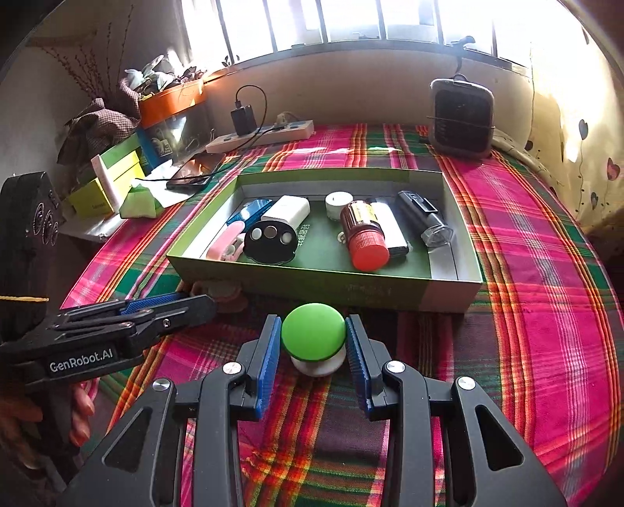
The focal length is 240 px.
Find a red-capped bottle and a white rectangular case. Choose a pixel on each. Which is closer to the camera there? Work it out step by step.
Red-capped bottle: pixel (365, 238), depth ≈ 16.6 cm
White rectangular case: pixel (287, 211), depth ≈ 22.1 cm
Comparison: 16.6 < 22.1
Closer to the camera: red-capped bottle
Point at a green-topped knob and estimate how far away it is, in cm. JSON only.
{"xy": [314, 332], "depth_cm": 11.3}
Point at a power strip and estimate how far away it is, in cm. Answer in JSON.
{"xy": [266, 138], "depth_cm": 45.6}
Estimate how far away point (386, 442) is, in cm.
9.7
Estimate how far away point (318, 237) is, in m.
0.22
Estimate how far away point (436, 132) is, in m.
0.31
